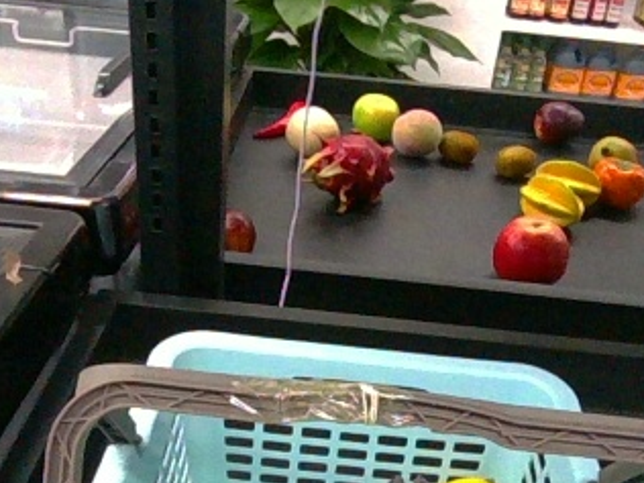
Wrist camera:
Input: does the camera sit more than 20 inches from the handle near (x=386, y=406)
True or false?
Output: False
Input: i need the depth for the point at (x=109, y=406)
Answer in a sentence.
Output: The picture puts the point at (x=109, y=406) at a depth of 13.0 inches.
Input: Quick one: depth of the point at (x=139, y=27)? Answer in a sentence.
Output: The z-distance from the camera to the point at (x=139, y=27) is 28.4 inches.
